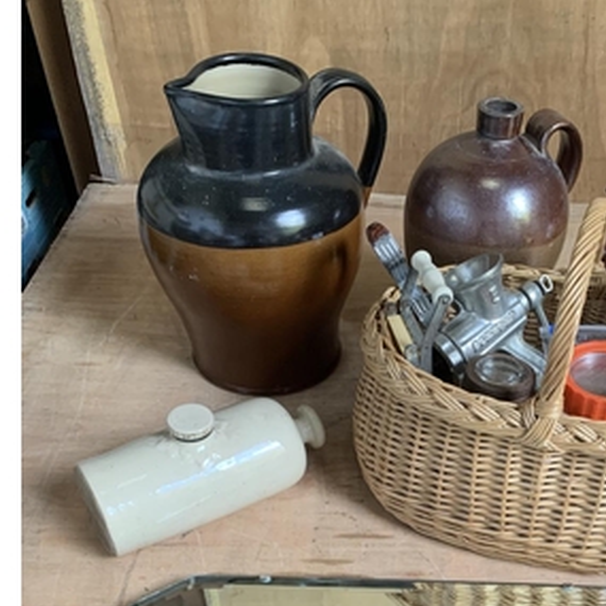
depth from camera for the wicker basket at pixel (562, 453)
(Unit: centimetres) Somewhere near 132.9 centimetres.
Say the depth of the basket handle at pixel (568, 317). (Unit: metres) It's roughly 1.270 metres from the lens.
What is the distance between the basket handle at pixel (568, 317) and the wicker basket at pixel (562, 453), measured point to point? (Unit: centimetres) 13.1 centimetres
